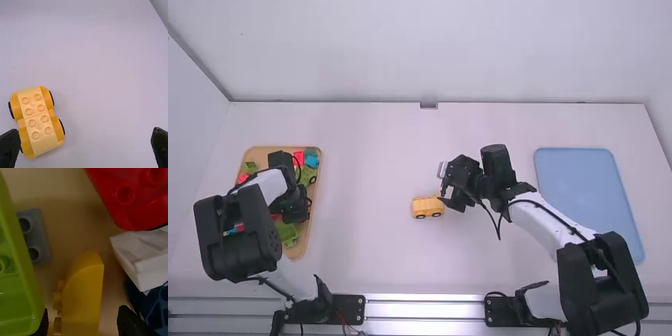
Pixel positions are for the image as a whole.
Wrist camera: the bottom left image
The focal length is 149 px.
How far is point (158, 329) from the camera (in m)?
0.077
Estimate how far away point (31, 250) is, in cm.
9.1
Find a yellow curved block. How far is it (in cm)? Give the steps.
Position in the image: (84, 301)
Edges: (53, 298), (100, 302)
Apparent size = sqrt((100 - 53)^2 + (302 - 298)^2) = 47 px
Physical size ≈ 2.7 cm
Depth = focal length * physical size / apparent size = 149 * 2.7 / 47 = 8.6 cm
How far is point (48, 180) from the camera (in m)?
0.087
